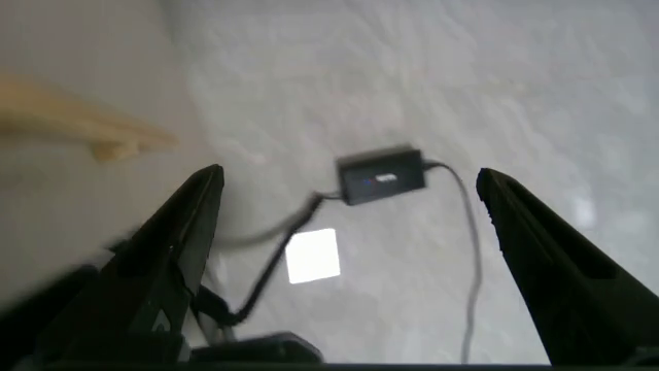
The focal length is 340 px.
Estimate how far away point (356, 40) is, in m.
0.787
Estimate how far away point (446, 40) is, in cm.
83.8
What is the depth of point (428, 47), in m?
0.831
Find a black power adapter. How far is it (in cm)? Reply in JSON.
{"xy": [381, 174], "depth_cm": 81.1}
